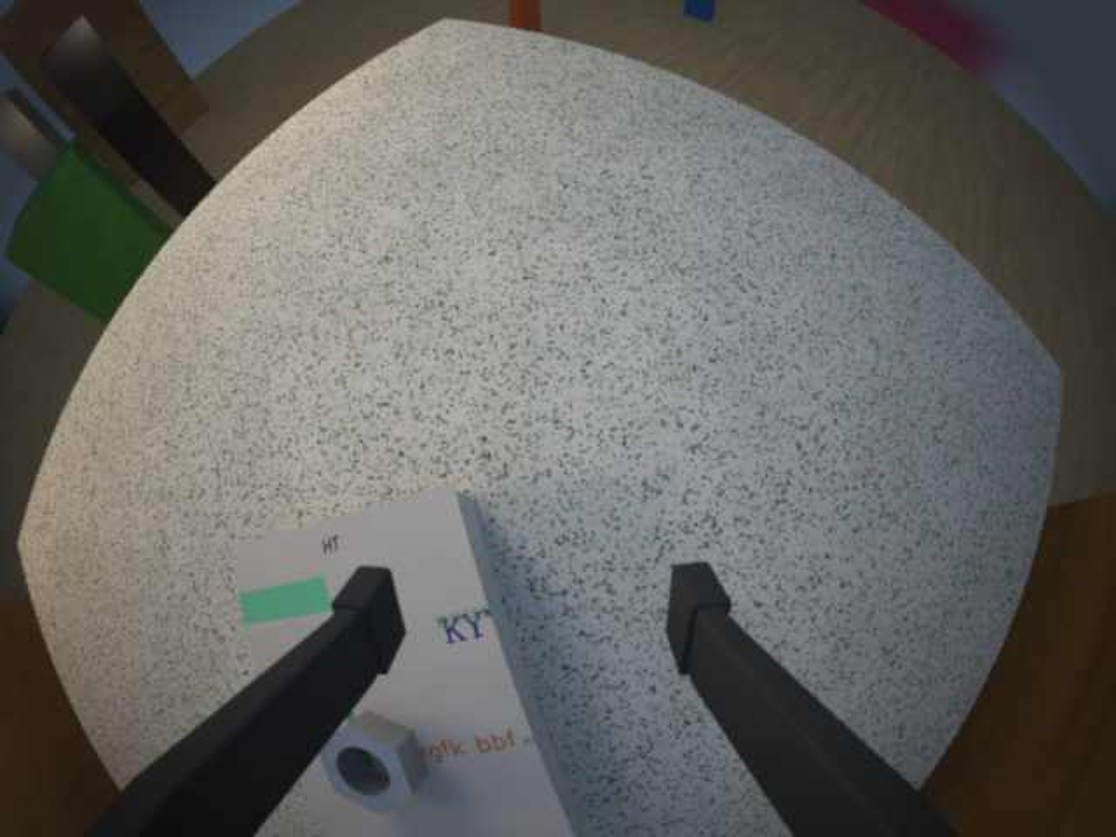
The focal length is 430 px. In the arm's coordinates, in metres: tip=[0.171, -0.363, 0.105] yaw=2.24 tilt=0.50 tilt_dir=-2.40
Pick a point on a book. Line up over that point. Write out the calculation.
Book: at (429, 672)
Where the gripper would land: (552, 579)
Error right in the image ≈ -0.048 m
Error up in the image ≈ -0.038 m
Image right, in the arm's axes = (cos(yaw), sin(yaw)) = (cos(2.24), sin(2.24)) = (-0.620, 0.784)
Image up, in the arm's axes = (-sin(yaw), cos(yaw)) = (-0.784, -0.620)
Move = error right × image right + error up × image up = -0.048 × (-0.620, 0.784) + (-0.038) × (-0.784, -0.620) = (0.060, -0.014) m
Target = tip + move = (0.171, -0.363) + (0.060, -0.014) = (0.231, -0.377) m
Length of the move = √(0.060² + (-0.014)²) = 0.062 m
Lined up before the move (within 0.02 m)? 0.062 ≥ 0.02, so no
